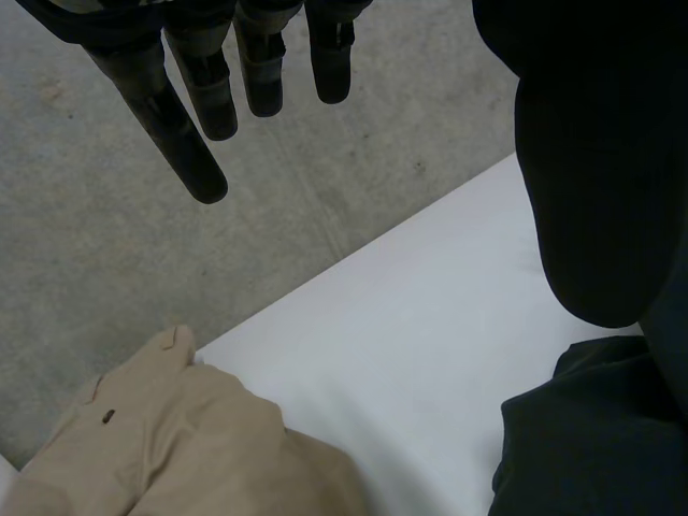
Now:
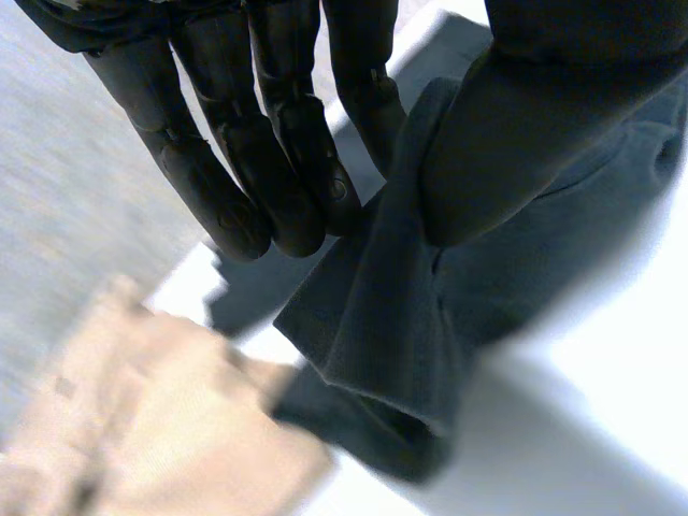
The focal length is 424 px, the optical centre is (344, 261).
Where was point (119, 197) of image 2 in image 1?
[198, 250]
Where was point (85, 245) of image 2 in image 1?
[154, 284]
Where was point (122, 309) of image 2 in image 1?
[179, 353]
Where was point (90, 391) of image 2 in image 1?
[139, 426]
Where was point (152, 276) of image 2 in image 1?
[200, 327]
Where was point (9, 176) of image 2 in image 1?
[117, 211]
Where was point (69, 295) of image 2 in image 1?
[124, 325]
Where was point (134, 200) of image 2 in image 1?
[210, 256]
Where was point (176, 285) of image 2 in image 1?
[223, 342]
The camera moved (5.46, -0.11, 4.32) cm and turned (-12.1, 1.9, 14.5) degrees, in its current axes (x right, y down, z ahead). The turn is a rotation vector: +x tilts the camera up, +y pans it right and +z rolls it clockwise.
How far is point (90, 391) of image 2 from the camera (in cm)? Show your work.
Match in image 1: (139, 426)
Lens distortion: small
Corrected for the turn = (139, 426) rotated by (12.1, -1.9, -14.5) degrees = (171, 376)
Shift in x = 171 − 90 = 81 px
Pixels from centre = 171 − 344 = -173 px
Depth = (focal length × move right − pixels from centre × move ahead) ÷ shift = (424 × 5.46 − (-173) × 4.32) ÷ 81 = (2315.04 − (-747.36)) ÷ 81 = 3062.4 ÷ 81 = 37.8 cm
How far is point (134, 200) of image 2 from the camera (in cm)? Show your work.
Match in image 1: (210, 256)
Lens distortion: small
Corrected for the turn = (210, 256) rotated by (12.1, -1.9, -14.5) degrees = (184, 202)
Shift in x = 184 − 134 = 50 px
Pixels from centre = 184 − 344 = -160 px
Depth = (focal length × move right − pixels from centre × move ahead) ÷ shift = (424 × 5.46 − (-160) × 4.32) ÷ 50 = (2315.04 − (-691.2)) ÷ 50 = 3006.24 ÷ 50 = 60.1 cm
